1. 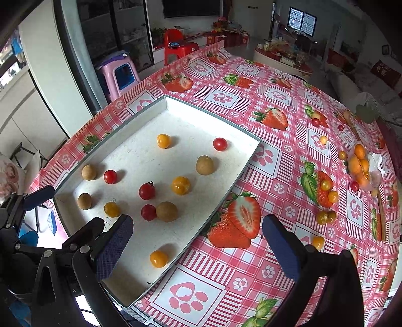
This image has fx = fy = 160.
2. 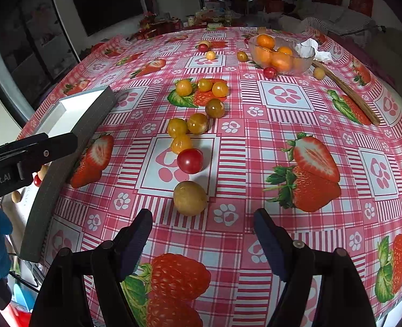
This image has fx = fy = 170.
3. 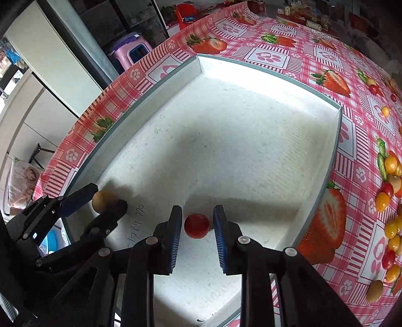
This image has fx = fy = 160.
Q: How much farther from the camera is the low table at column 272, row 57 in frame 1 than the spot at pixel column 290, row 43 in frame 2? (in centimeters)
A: 88.8 cm
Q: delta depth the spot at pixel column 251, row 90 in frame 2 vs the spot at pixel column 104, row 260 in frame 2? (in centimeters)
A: 15.0 cm
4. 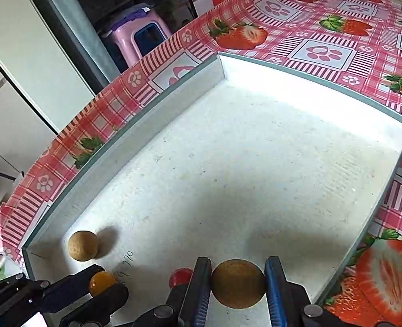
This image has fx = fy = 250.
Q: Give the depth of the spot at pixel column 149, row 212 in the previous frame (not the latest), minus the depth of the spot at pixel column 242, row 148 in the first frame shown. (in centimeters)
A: -10.5 cm
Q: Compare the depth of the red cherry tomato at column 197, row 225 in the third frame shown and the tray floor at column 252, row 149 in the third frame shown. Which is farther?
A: the tray floor
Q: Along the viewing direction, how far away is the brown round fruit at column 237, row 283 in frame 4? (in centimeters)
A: 10.4 cm
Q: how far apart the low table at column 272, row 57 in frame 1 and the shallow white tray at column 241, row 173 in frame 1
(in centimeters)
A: 166.2 cm
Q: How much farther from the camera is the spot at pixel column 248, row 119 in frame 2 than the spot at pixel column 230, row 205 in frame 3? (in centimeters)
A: 4.6 cm
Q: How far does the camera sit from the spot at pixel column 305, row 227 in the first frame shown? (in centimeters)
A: 18.0 cm
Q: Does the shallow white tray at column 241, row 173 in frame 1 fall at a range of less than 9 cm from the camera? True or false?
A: false
